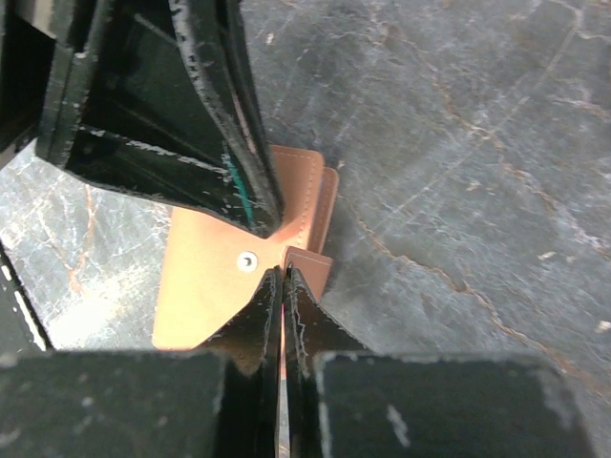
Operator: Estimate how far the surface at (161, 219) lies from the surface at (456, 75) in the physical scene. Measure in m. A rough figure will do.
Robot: 0.16
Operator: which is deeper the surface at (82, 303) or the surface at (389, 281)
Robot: surface at (82, 303)
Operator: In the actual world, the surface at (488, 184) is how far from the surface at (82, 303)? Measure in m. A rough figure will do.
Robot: 0.23
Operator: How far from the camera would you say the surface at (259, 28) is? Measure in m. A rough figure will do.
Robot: 0.20
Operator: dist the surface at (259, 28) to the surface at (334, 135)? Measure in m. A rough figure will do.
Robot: 0.07
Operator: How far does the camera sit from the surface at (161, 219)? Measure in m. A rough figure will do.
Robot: 0.23
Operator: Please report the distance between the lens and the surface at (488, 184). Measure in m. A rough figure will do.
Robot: 0.17
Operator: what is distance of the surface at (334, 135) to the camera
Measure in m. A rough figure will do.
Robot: 0.19
